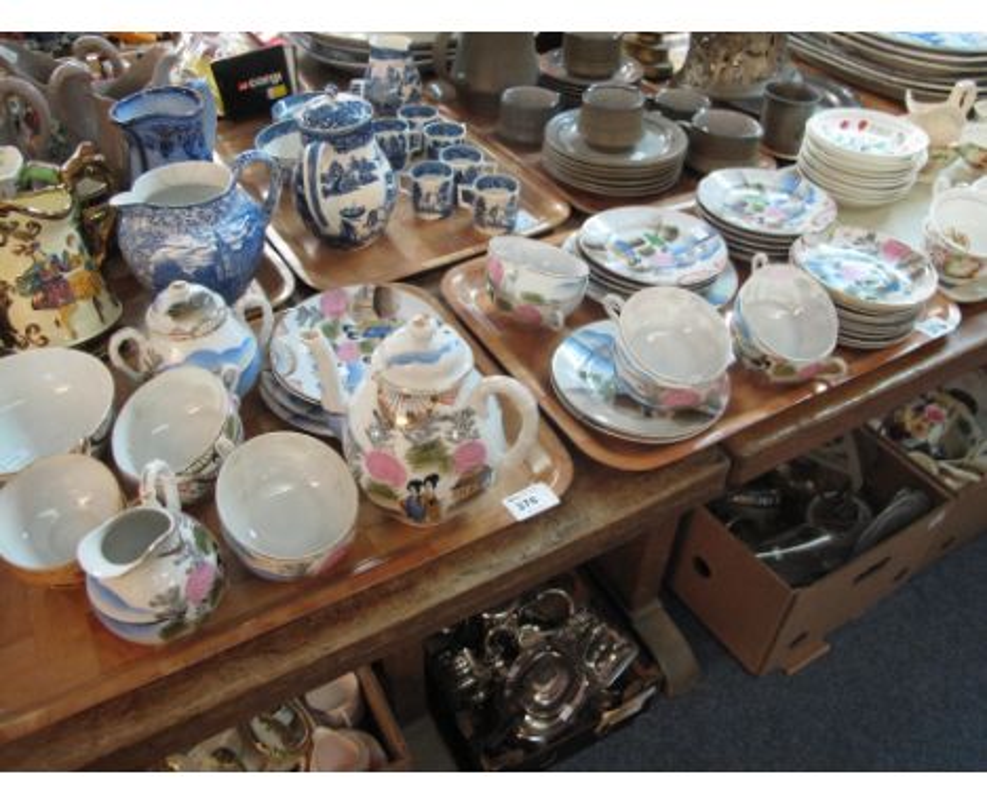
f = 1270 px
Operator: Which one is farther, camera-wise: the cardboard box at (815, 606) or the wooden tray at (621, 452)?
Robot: The cardboard box.
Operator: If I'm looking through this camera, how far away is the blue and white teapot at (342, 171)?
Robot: Its depth is about 1.296 meters.
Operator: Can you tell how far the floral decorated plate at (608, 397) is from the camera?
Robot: 1.181 meters or so.
